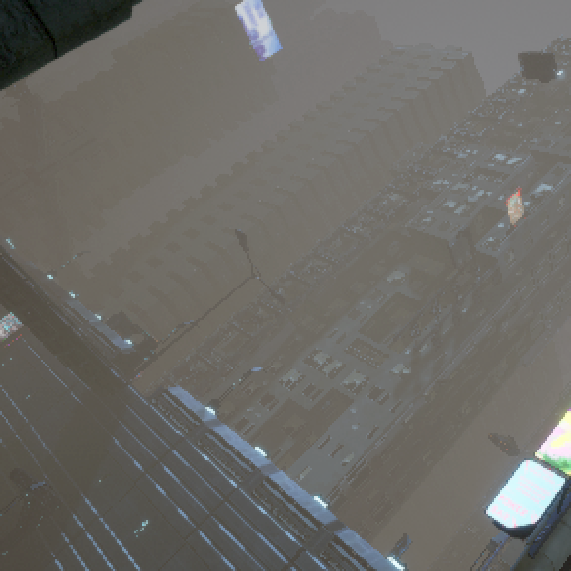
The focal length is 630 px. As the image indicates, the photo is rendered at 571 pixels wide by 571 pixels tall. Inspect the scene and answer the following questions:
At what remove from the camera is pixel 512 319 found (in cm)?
6087

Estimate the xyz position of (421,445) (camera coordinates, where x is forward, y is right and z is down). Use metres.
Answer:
(55.74, 12.62, 14.58)

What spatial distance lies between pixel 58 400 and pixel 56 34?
4695cm

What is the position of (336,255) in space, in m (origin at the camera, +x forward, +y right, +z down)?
(69.18, 6.14, -3.14)

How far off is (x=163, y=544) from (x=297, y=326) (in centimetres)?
3280

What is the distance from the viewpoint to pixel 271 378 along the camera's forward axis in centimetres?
6179

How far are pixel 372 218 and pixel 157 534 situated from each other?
155 feet

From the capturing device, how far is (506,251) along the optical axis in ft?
187

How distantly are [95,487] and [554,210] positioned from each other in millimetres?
46460

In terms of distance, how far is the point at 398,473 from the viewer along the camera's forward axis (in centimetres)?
5483

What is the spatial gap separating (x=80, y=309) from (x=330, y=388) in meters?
22.0

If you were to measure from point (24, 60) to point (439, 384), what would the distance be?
2063 inches

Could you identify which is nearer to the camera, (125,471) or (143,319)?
(125,471)

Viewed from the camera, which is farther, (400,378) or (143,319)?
(143,319)

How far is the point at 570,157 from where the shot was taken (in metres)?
64.7

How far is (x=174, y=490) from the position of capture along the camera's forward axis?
122 ft

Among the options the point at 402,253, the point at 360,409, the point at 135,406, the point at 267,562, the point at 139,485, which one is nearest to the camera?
the point at 267,562

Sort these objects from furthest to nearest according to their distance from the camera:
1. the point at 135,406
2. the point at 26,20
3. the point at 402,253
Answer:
the point at 402,253 > the point at 135,406 > the point at 26,20

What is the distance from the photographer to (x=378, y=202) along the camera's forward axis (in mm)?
72567

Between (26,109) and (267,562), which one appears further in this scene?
(26,109)

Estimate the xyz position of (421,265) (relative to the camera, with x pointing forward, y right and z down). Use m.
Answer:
(64.61, 14.58, -2.01)

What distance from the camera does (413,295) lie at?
2427 inches

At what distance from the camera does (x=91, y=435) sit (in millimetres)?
44194
